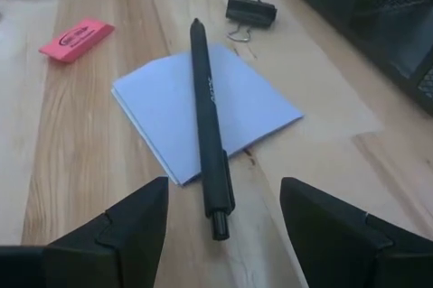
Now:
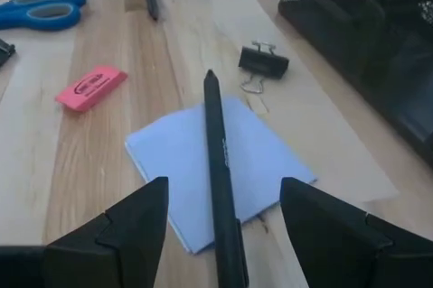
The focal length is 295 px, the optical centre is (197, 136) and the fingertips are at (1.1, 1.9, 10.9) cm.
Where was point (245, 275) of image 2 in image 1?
[231, 197]
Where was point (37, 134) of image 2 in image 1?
[24, 85]
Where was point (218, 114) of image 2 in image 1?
[204, 56]
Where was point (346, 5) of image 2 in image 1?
out of view
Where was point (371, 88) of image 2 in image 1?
[358, 33]
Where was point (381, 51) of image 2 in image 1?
out of view
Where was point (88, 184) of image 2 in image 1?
[75, 128]
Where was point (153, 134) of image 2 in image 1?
[139, 79]
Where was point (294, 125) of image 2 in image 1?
[281, 70]
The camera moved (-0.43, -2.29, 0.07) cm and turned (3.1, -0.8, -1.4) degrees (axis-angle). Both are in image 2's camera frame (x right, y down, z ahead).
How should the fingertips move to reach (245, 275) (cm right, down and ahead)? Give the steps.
Same point in image 1: (231, 197)
Lens distortion: small
Without the rotation = (231, 197) rotated by (-3.1, 0.8, 1.4) degrees = (234, 215)
Parallax in y = 215 − 275 = -60 px
Pixels from centre = 215 − 136 = 79 px
Depth = (focal length × move down − pixels from centre × move ahead) / parallax = (295 × (-2.29) − 79 × 0.07) / (-60) = (-675.55 − 5.53) / (-60) = -681.08 / (-60) = 11.4 cm
Right of the camera = (x − centre x) × depth / focal length = (245 − 197) × 11.4 / 295 = 1.9 cm
Down from the camera = (y − centre y) × depth / focal length = (275 − 136) × 11.4 / 295 = 5.4 cm
Offset = (right, down, depth) − fingertips = (1.9, 5.4, 11.4) − (1.1, 1.9, 10.9) = (0.8, 3.5, 0.5) cm
Between the fingers? no
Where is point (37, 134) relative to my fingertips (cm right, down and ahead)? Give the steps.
Same point in image 1: (24, 85)
Lens distortion: small
Without the rotation = (24, 85) rotated by (-3.1, 0.8, 1.4) degrees = (32, 98)
Parallax in y = 98 − 134 = -36 px
Pixels from centre = 98 − 136 = -38 px
Depth = (focal length × move down − pixels from centre × move ahead) / parallax = (295 × (-2.29) − (-38) × 0.07) / (-36) = (-675.55 − (-2.66)) / (-36) = -672.89 / (-36) = 18.7 cm
Right of the camera = (x − centre x) × depth / focal length = (37 − 197) × 18.7 / 295 = -10.1 cm
Down from the camera = (y − centre y) × depth / focal length = (134 − 136) × 18.7 / 295 = -0.1 cm
Offset = (right, down, depth) − fingertips = (-10.1, -0.1, 18.7) − (1.1, 1.9, 10.9) = (-11.2, -2.0, 7.8) cm
Between the fingers? no
